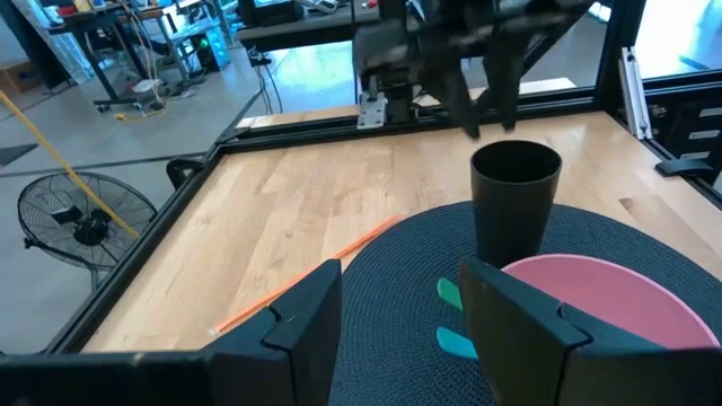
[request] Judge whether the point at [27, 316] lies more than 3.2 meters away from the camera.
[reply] No.
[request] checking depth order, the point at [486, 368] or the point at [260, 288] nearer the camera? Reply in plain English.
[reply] the point at [486, 368]
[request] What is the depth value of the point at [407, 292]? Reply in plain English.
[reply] About 0.39 meters.
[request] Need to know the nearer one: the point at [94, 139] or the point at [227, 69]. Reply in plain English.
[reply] The nearer one is the point at [94, 139].
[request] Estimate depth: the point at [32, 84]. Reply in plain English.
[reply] Maybe 4.95 meters.
